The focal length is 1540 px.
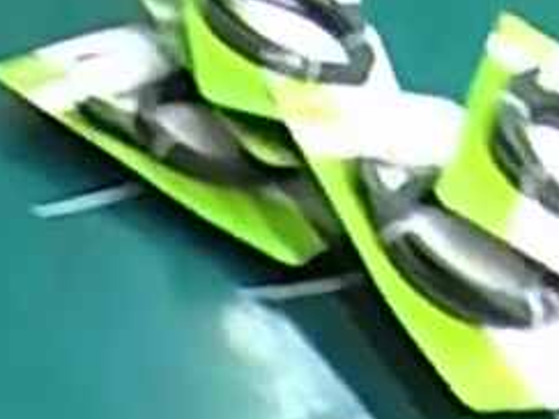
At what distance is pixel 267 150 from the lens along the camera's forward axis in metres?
0.629

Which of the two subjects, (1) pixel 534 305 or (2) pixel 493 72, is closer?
(1) pixel 534 305

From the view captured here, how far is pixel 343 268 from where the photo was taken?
1.979ft

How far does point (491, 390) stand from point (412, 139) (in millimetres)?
129

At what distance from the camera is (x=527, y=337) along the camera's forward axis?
0.562 meters

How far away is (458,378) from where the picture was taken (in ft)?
1.776

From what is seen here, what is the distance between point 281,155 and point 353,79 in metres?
0.060

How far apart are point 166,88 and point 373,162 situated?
0.358 feet

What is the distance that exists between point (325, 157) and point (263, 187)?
2.9cm

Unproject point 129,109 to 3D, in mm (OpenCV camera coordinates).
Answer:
(-66, -44, 680)

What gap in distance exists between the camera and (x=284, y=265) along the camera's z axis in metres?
0.607

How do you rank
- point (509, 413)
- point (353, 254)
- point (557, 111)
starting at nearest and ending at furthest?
1. point (509, 413)
2. point (353, 254)
3. point (557, 111)

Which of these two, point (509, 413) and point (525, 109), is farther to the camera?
point (525, 109)

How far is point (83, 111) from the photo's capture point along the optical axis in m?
0.659

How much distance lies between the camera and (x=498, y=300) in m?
0.570

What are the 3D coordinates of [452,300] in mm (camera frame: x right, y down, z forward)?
(62, 33, 568)

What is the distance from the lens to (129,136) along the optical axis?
0.642 metres

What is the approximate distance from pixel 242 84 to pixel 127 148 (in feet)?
0.178

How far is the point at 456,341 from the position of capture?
1.820 ft

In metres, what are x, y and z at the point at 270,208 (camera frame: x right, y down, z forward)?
(-0.004, 0.000, 0.623)

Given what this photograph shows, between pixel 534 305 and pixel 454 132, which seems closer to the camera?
pixel 534 305

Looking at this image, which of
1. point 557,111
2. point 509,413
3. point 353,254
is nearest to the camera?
point 509,413
